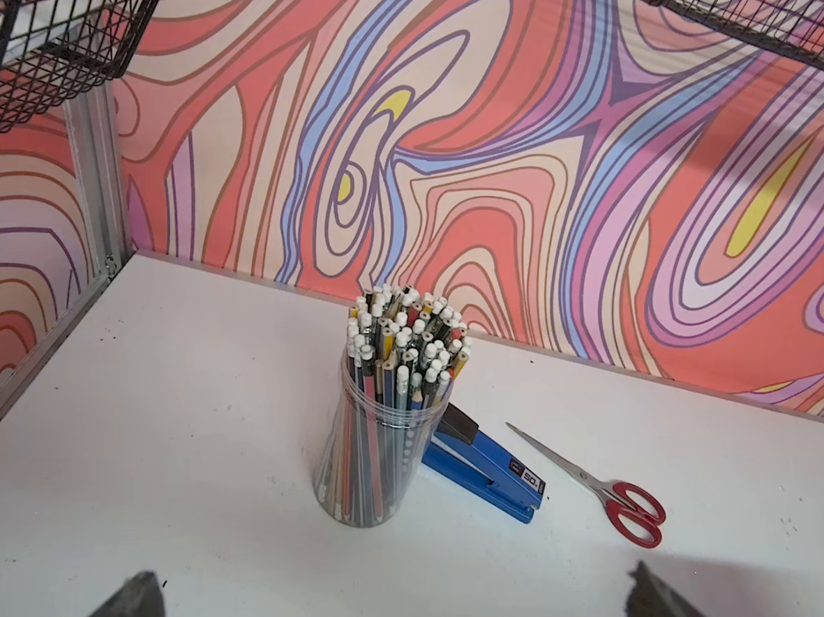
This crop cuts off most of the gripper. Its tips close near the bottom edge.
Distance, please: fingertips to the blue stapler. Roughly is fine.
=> 36 cm.
